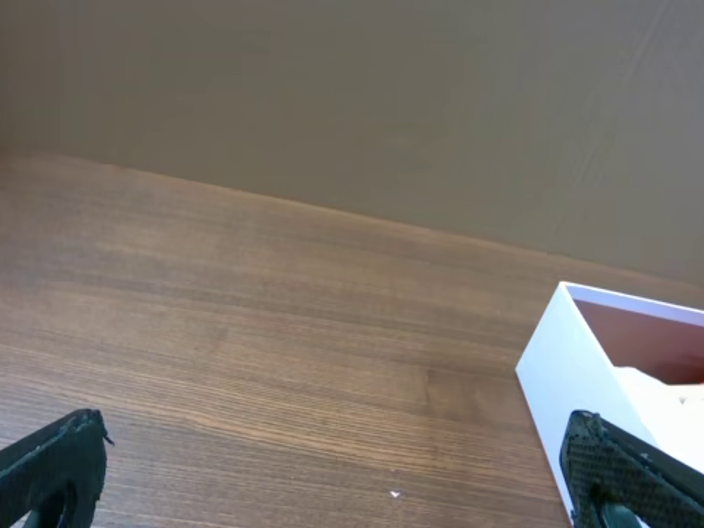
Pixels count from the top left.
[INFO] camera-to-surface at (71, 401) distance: 28.8 centimetres
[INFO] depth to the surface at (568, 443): 9.6 centimetres
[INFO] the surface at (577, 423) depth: 9.2 centimetres
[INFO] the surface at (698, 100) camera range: 54.3 centimetres
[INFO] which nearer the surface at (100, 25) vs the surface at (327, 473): the surface at (327, 473)
